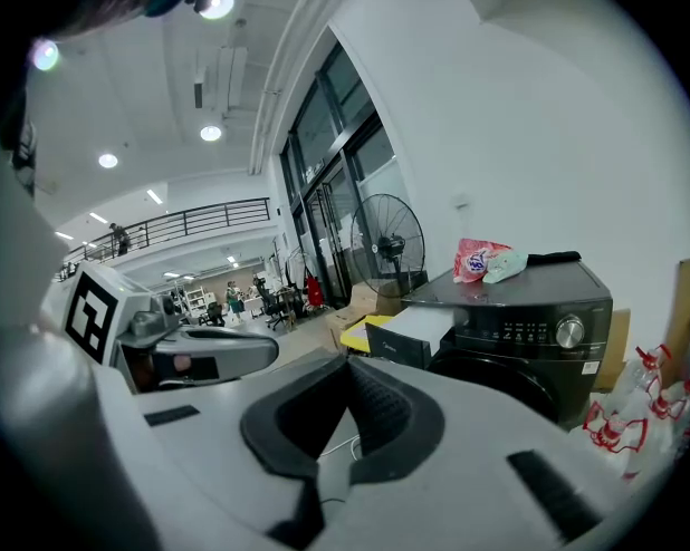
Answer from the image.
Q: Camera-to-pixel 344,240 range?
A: I'd estimate 270 centimeters.
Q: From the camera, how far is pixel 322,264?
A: About 354 centimeters.
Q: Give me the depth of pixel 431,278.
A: I'd say 125 centimeters.
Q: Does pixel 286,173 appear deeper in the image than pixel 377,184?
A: yes
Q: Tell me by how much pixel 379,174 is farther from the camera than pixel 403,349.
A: Something like 146 centimeters.
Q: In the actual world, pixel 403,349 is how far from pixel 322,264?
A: Best guess: 326 centimeters.
